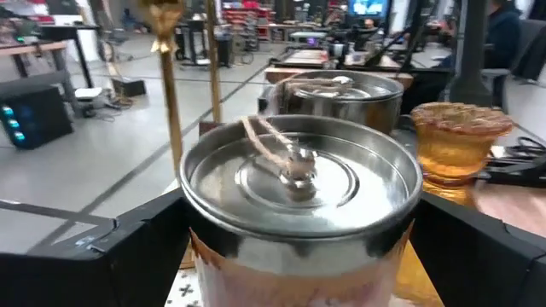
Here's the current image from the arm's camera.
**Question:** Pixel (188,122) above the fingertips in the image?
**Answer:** Yes.

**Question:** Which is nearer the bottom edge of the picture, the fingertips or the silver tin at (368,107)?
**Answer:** The fingertips.

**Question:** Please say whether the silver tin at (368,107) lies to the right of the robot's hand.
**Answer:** Yes.

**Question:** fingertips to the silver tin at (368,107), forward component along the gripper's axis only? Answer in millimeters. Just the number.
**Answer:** 60

